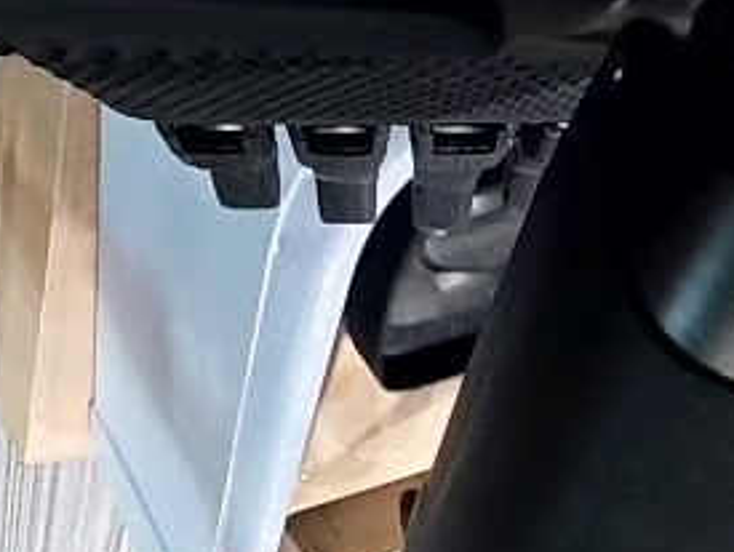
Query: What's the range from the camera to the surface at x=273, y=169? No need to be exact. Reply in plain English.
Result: The camera is separated from the surface at x=273, y=169 by 6 inches.
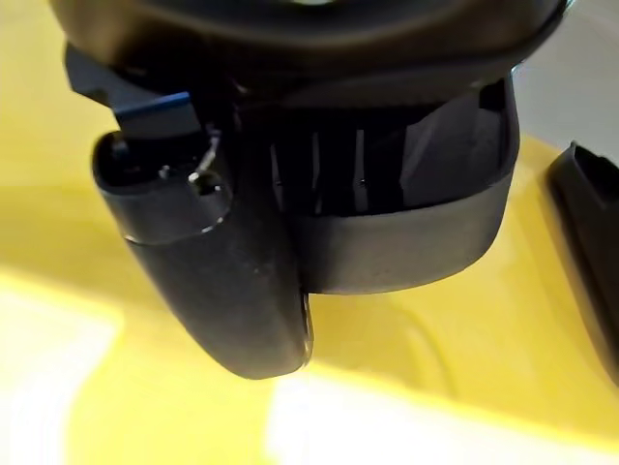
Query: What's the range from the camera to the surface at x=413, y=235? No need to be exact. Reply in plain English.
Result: The camera is separated from the surface at x=413, y=235 by 3 inches.
